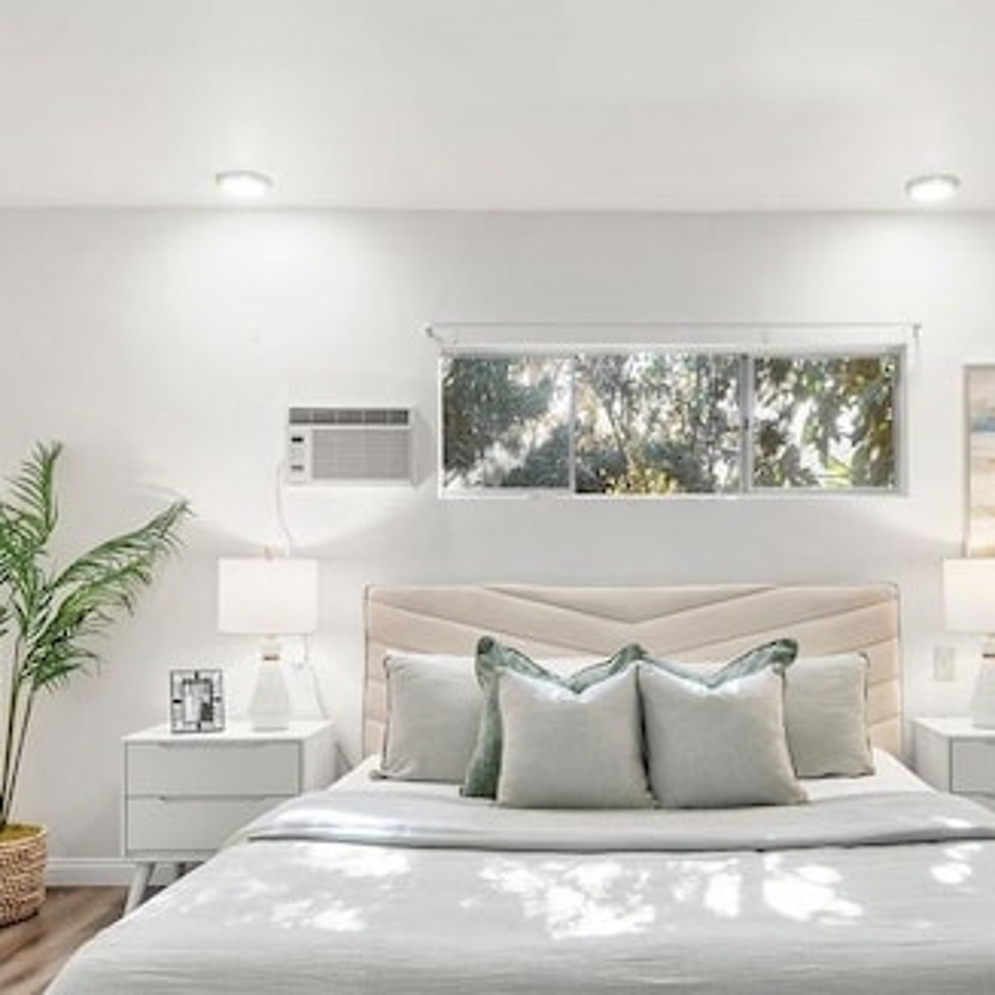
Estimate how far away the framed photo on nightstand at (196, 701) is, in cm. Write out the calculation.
Endpoints: (196, 668), (196, 733)
True size: about 22.7 cm
Size in the image = 733 - 668 = 65 px
Focal length: about 1150 px
Distance = focal length * true size / size in the image = 1150 * 22.7 / 65 = 401.6 cm
